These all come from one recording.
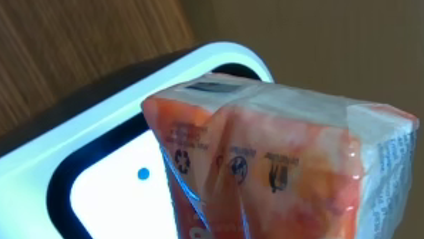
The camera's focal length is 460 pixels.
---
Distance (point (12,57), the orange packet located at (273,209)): 0.166m
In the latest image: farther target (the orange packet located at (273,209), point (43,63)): point (43,63)
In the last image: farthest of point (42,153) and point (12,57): point (12,57)
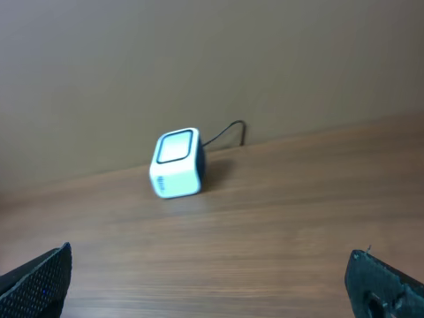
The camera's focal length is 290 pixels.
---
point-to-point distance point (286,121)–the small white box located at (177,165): 0.255m
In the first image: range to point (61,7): 0.221m
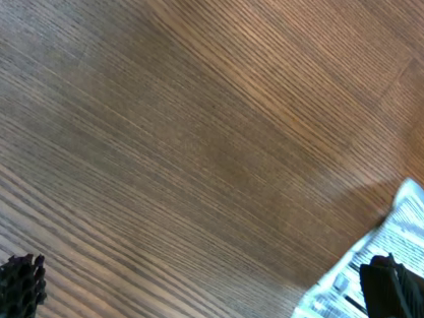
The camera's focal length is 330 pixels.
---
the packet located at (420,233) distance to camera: 0.253m
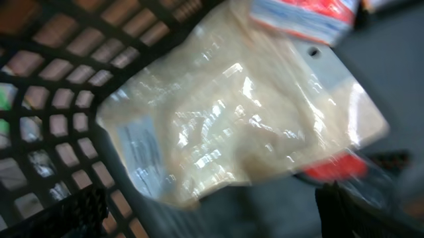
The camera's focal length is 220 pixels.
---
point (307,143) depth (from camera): 0.161m
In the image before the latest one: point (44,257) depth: 0.202m
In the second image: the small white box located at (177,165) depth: 0.511m
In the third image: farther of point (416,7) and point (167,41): point (416,7)
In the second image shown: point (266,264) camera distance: 0.328m
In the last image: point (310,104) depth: 0.167m
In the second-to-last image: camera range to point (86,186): 0.202m
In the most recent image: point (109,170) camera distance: 0.227m
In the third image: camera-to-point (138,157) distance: 0.206m
